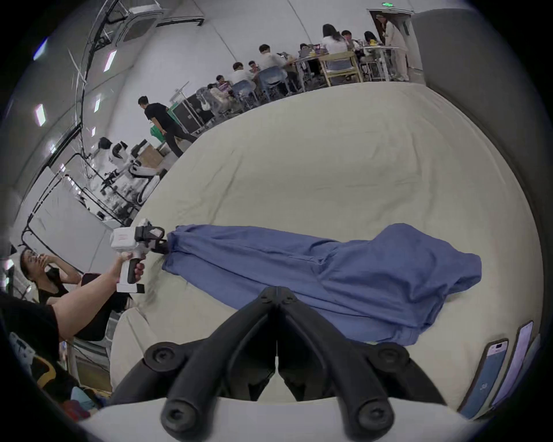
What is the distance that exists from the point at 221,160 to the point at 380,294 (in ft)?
2.367

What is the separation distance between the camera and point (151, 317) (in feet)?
1.076

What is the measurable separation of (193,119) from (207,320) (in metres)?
5.651

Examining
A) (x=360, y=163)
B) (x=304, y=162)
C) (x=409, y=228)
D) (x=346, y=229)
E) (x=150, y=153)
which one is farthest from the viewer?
(x=150, y=153)

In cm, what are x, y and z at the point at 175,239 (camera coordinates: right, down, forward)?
(-29.4, 5.4, 41.8)

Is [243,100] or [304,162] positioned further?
[243,100]

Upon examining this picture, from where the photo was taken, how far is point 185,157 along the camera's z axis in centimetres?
112.0

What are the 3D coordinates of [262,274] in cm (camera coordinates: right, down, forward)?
(-2.5, 9.3, 27.5)

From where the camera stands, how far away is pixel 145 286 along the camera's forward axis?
1.369 feet

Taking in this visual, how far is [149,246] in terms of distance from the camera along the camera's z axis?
0.379m

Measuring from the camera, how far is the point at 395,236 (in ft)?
0.673

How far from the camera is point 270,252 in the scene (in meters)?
0.285

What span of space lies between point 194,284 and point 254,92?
3.651 metres

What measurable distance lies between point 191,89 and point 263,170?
783.9cm

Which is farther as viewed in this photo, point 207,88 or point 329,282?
point 207,88

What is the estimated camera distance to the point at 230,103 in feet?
10.075

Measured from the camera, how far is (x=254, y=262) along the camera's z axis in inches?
11.56

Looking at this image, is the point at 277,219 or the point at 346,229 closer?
the point at 346,229

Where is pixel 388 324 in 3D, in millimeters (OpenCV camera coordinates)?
(149, 138, 156)

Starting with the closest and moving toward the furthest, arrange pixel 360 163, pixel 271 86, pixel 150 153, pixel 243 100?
pixel 360 163
pixel 271 86
pixel 243 100
pixel 150 153

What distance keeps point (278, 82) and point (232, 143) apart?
2.556 m

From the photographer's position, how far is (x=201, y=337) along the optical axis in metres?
0.251

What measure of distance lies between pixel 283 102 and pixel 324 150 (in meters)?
0.792
